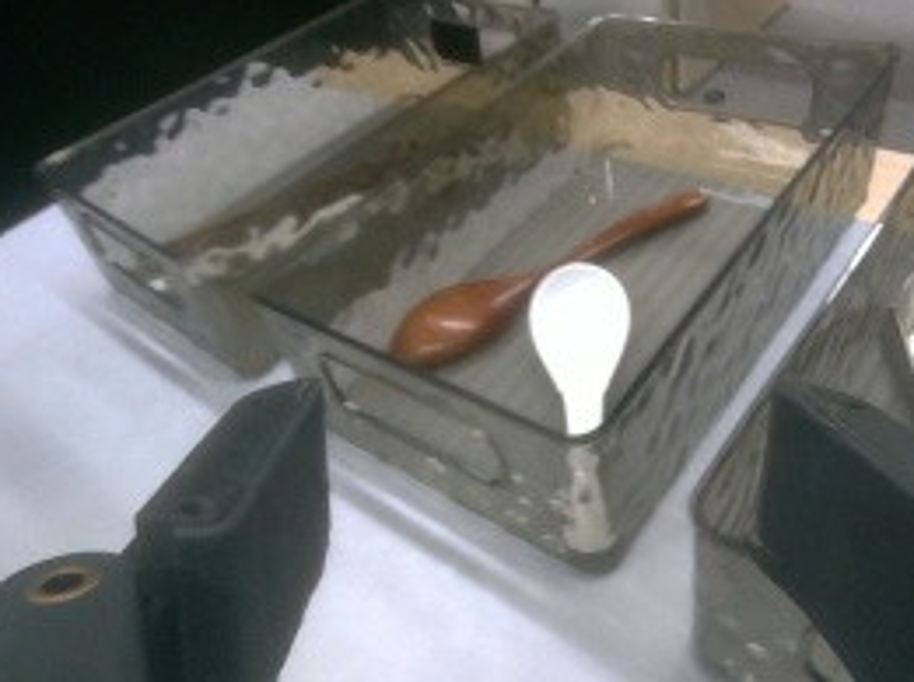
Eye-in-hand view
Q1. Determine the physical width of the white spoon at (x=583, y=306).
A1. 0.037 metres

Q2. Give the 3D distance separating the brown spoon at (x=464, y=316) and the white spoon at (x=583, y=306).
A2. 0.054 metres

